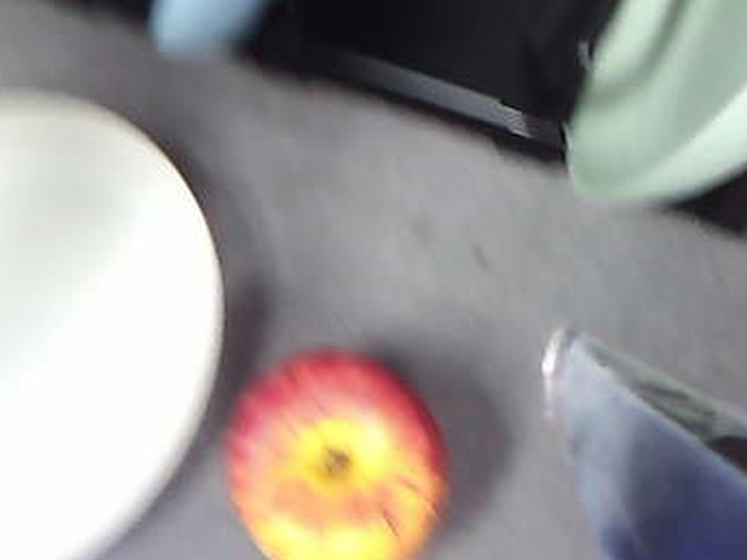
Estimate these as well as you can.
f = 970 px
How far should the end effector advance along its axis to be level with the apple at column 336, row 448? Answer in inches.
about 5.0 inches
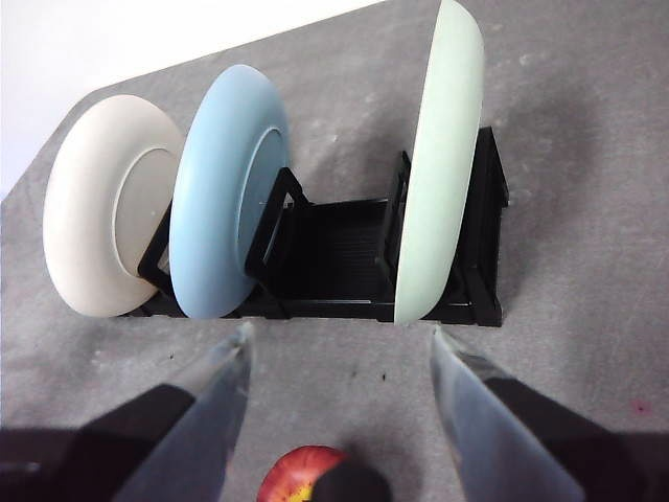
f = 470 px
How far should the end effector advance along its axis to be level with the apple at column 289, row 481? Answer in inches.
about 3.3 inches
